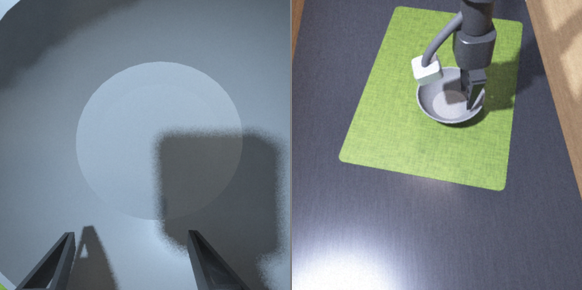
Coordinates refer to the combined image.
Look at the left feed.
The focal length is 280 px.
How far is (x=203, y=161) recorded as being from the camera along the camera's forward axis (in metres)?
0.114

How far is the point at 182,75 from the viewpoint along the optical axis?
0.103 metres

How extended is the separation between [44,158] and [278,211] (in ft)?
0.296

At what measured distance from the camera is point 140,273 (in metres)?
0.113

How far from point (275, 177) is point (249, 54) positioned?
4.7 cm

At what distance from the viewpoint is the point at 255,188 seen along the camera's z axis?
0.367ft

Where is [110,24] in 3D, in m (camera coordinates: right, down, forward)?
(-0.011, -0.037, 0.086)

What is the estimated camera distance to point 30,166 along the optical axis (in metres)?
0.100

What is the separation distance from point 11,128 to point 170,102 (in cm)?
5.7

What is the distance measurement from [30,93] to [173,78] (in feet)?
0.165

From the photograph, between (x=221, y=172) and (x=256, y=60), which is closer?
(x=256, y=60)

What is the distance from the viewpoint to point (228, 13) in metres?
0.082

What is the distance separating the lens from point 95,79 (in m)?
0.101

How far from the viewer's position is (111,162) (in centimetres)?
11.4

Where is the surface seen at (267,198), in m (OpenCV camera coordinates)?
(0.047, 0.021, 0.109)

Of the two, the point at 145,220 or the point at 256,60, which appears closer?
the point at 256,60

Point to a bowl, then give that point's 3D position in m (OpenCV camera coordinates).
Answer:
(155,136), at (0.004, -0.003, 0.110)
